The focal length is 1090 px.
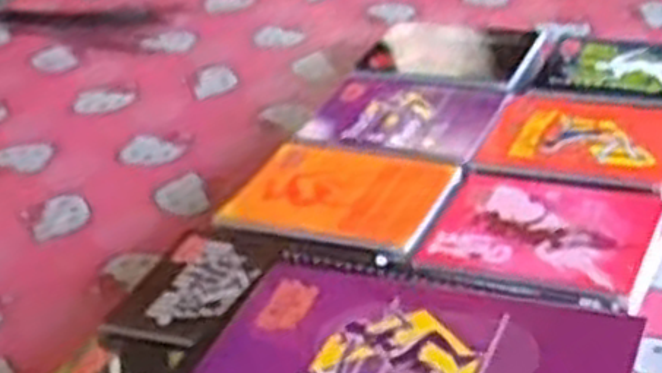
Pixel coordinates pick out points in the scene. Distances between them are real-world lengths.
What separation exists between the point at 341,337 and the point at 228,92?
952mm

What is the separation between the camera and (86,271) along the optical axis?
114.1cm

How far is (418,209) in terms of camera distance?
3.459 ft

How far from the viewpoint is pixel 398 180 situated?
1097 millimetres

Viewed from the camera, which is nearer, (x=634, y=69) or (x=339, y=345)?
(x=339, y=345)

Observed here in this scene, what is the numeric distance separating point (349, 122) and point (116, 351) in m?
0.413

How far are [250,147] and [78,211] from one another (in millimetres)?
216

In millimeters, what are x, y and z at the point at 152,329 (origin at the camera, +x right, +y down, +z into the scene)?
(-147, 121, 945)

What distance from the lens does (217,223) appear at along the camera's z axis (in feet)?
3.567

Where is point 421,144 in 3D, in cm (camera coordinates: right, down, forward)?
(9.7, -4.5, 116.5)

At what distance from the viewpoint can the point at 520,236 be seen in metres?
0.970

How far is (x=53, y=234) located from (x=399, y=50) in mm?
468

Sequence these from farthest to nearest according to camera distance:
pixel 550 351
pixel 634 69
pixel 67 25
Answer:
pixel 67 25 → pixel 634 69 → pixel 550 351

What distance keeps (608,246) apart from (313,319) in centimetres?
48.0

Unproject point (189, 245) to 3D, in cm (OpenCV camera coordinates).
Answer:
(-13.1, 5.6, 105.9)

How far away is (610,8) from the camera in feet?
5.051

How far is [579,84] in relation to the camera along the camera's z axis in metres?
1.229

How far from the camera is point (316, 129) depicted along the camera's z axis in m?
1.222

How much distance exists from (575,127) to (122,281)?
0.487m

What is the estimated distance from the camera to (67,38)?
168.9 cm

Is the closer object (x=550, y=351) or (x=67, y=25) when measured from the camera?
(x=550, y=351)

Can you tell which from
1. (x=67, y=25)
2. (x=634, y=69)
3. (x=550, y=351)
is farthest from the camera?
(x=67, y=25)
